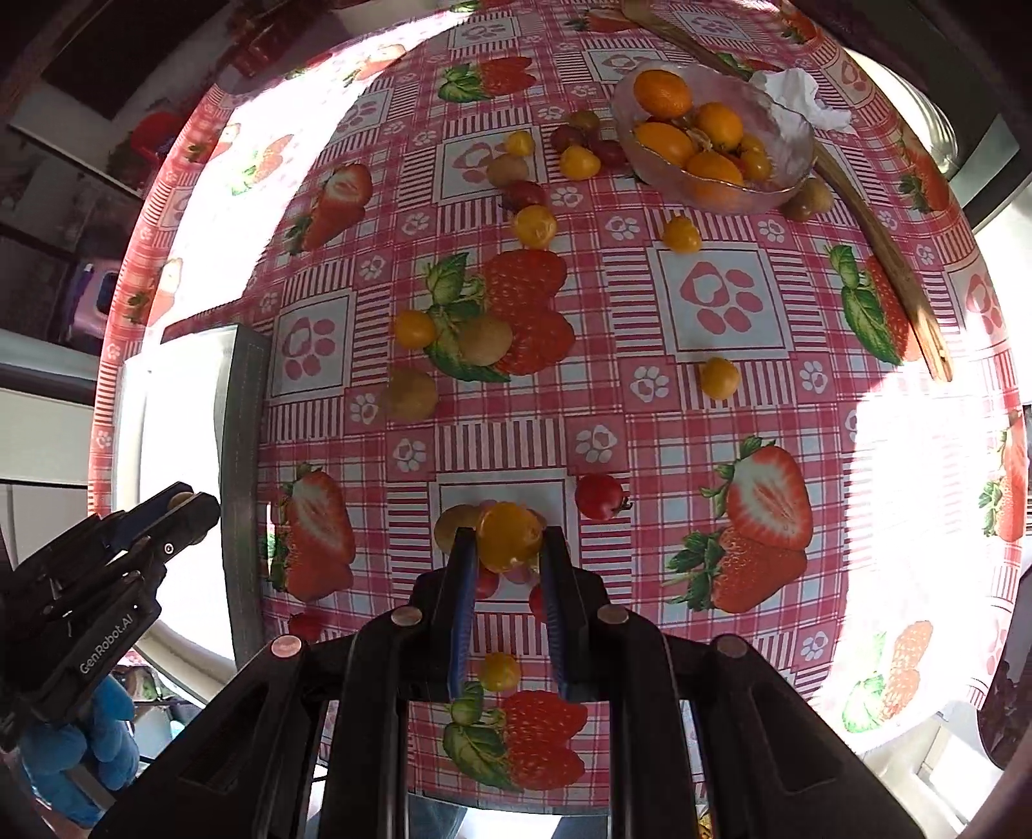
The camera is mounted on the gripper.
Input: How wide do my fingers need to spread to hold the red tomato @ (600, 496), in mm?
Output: 22 millimeters
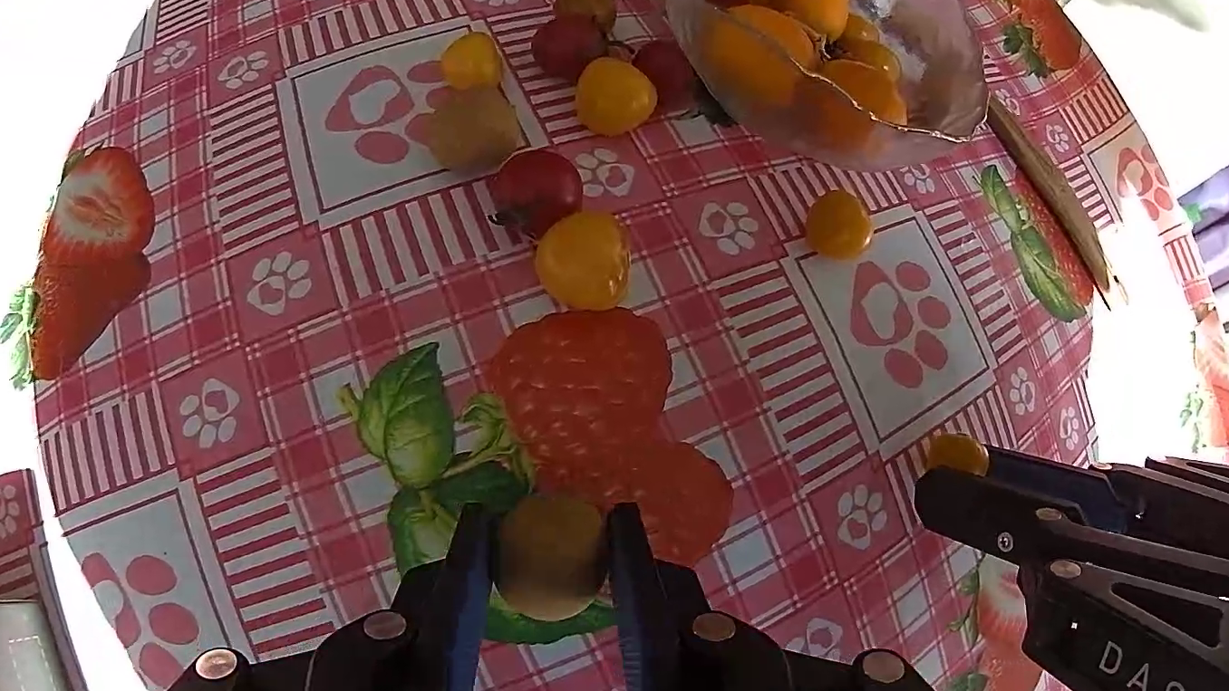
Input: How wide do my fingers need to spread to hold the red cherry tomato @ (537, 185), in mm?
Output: 24 millimeters
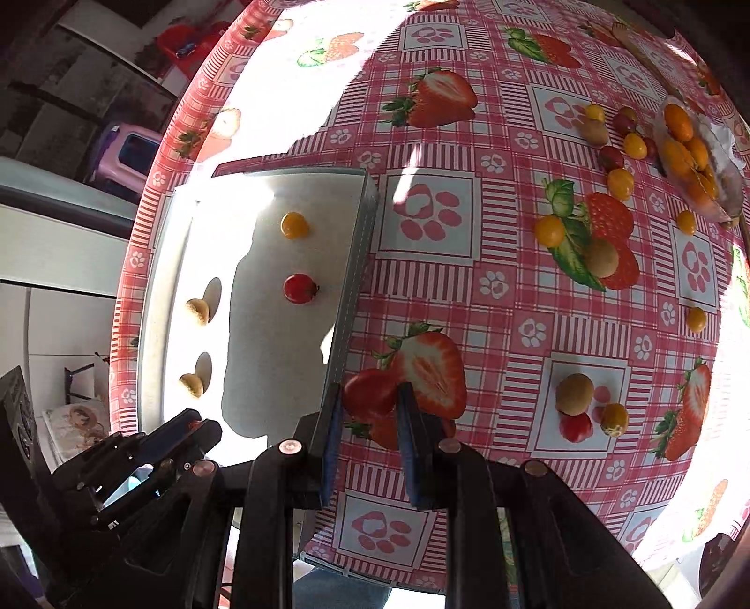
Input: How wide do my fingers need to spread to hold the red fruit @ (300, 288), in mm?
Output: 21 millimeters
